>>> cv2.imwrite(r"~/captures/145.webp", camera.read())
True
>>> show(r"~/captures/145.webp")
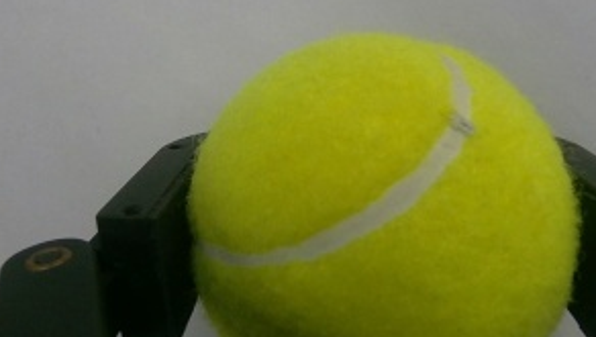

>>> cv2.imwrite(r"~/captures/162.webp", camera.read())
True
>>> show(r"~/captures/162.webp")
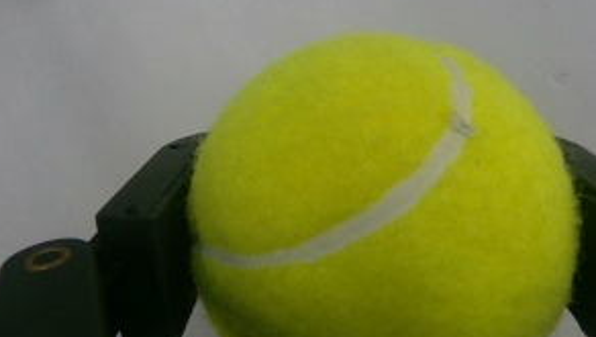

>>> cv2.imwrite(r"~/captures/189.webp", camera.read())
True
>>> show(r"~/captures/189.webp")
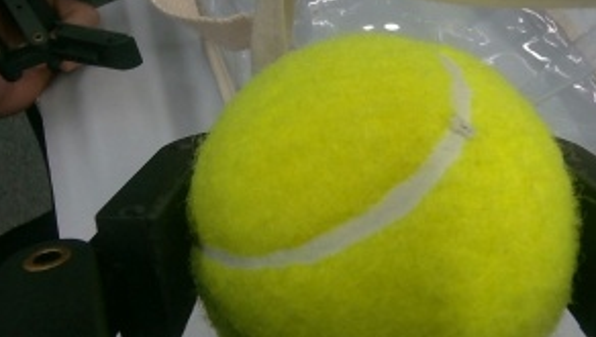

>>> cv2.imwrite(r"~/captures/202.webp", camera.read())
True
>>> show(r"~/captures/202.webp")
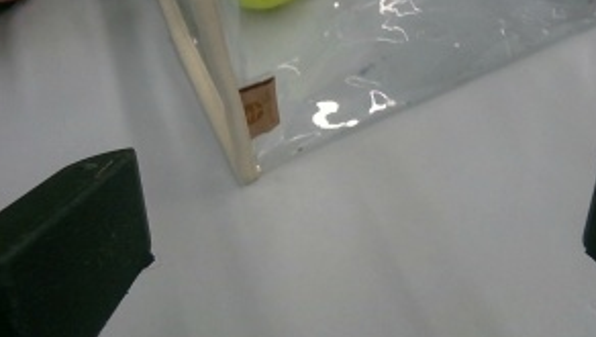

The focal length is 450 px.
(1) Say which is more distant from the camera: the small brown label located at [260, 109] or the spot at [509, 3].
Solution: the spot at [509, 3]
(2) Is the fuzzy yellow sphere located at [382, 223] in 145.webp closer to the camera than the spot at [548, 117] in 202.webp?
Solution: yes
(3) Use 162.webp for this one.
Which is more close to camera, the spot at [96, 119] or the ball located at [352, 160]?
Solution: the ball located at [352, 160]
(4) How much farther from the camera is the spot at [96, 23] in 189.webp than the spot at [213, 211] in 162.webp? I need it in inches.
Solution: 10.4 in
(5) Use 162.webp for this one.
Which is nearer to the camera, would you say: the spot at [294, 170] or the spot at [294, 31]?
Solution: the spot at [294, 170]
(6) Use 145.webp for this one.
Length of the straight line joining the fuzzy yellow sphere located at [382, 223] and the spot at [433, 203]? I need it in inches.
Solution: 0.3 in
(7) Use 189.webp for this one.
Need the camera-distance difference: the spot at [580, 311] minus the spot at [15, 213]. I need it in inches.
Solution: -41.6 in
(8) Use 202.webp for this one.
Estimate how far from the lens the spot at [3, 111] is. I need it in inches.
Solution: 11.4 in
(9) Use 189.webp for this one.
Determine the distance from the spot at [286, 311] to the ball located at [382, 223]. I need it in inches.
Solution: 0.7 in
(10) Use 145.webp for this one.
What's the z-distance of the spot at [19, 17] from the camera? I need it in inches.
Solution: 5.6 in
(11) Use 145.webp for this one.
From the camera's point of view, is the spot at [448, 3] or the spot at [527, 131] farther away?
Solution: the spot at [448, 3]
